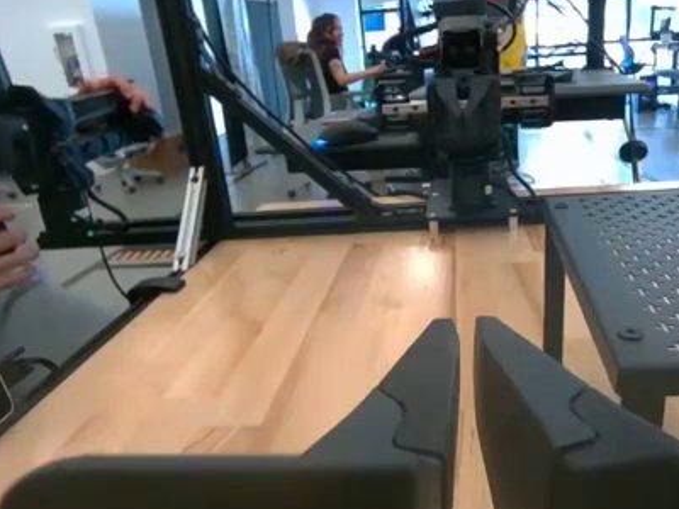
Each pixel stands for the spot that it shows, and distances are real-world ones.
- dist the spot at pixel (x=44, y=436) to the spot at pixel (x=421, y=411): 439 millimeters
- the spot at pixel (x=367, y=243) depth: 729 millimeters
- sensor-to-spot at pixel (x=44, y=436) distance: 430 millimeters
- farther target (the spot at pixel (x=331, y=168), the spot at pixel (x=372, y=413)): the spot at pixel (x=331, y=168)
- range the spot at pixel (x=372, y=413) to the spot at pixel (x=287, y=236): 733 millimeters
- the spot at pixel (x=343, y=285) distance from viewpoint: 610 millimeters
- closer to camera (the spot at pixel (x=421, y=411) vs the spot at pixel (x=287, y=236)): the spot at pixel (x=421, y=411)
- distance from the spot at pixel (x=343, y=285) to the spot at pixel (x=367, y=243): 133 millimeters
